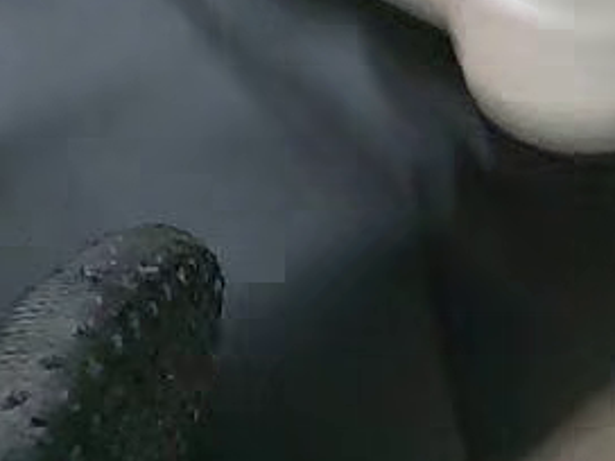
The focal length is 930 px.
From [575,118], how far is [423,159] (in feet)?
0.12

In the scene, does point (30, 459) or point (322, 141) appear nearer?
point (30, 459)

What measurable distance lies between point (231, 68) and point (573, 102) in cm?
8.0

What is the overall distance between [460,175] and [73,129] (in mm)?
88

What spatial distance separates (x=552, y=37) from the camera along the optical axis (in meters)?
0.19

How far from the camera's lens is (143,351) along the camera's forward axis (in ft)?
0.27

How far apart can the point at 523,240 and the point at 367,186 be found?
0.135ft

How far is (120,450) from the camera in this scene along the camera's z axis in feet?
0.25

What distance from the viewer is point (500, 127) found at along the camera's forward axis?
0.676 feet

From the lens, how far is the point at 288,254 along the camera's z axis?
0.624 feet

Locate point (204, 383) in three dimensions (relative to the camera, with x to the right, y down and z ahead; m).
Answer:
(-0.011, 0.016, 0.101)

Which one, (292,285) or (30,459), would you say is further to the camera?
(292,285)

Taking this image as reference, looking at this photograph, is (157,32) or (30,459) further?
(157,32)

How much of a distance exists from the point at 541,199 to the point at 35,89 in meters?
0.12

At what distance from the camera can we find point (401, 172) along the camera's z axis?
195 millimetres

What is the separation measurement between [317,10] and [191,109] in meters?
0.04

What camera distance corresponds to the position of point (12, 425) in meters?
0.07

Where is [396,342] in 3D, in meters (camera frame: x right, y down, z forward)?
(0.020, 0.025, 0.206)

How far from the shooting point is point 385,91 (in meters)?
0.21

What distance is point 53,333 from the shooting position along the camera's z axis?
75 millimetres

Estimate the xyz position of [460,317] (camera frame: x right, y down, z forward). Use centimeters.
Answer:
(3.5, 2.0, 21.2)
